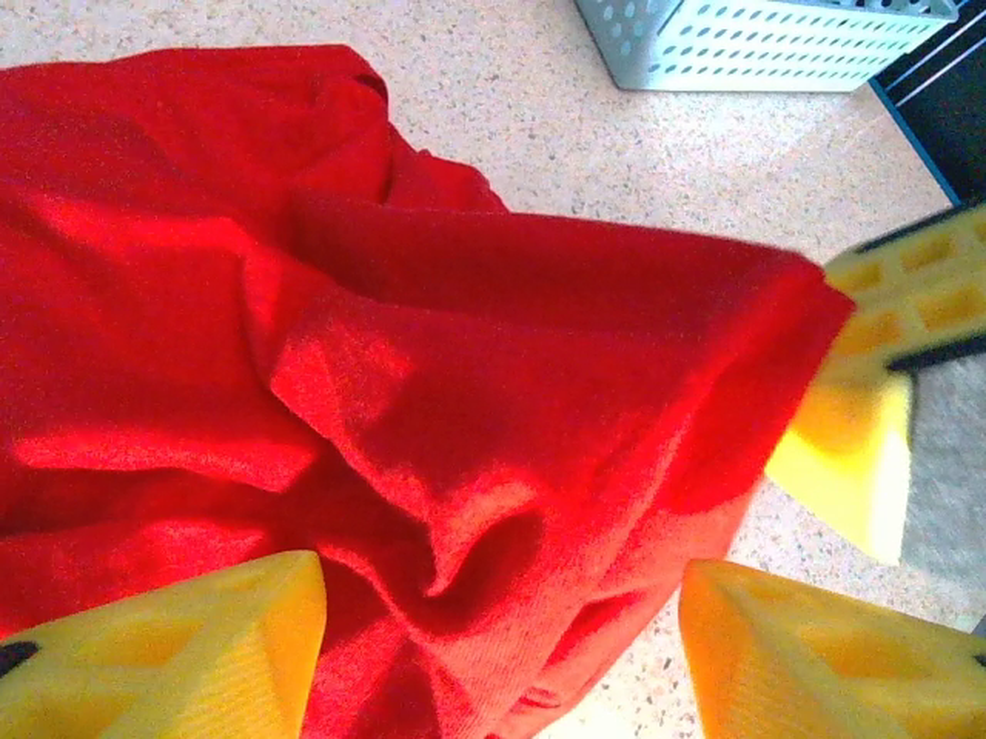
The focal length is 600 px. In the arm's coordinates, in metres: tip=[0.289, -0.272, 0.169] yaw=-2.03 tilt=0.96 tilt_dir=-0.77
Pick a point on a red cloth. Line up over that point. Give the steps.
Red cloth: at (285, 334)
Going straight down, the gripper lands at: (399, 605)
Offset right in the image ≈ -0.035 m
Offset up in the image ≈ 0.084 m
Image right, in the arm's axes = (cos(yaw), sin(yaw)) = (cos(-2.03), sin(-2.03)) = (-0.443, -0.896)
Image up, in the arm's axes = (-sin(yaw), cos(yaw)) = (0.896, -0.443)
Move = offset right · image right + offset up · image up = -0.035 · (-0.443, -0.896) + 0.084 · (0.896, -0.443) = (0.091, -0.006) m
Goal = tip + move = (0.289, -0.272) + (0.091, -0.006) = (0.380, -0.278) m
Distance to move = √(0.091² + (-0.006)²) = 0.091 m
Already lined up (within 0.02 m)? 0.091 ≥ 0.02, so no
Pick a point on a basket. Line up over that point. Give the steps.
Basket: at (658, 45)
Going straight down, the gripper lands at: (399, 605)
Offset right in the image ≈ 0.148 m
Offset up in the image ≈ 0.322 m
Image right, in the arm's axes = (cos(yaw), sin(yaw)) = (cos(-2.03), sin(-2.03)) = (-0.443, -0.896)
Image up, in the arm's axes = (-sin(yaw), cos(yaw)) = (0.896, -0.443)
Move = offset right · image right + offset up · image up = 0.148 · (-0.443, -0.896) + 0.322 · (0.896, -0.443) = (0.223, -0.275) m
Goal = tip + move = (0.289, -0.272) + (0.223, -0.275) = (0.512, -0.547) m
Distance to move = √(0.223² + (-0.275)²) = 0.354 m
Already lined up (within 0.02 m)? 0.354 ≥ 0.02, so no
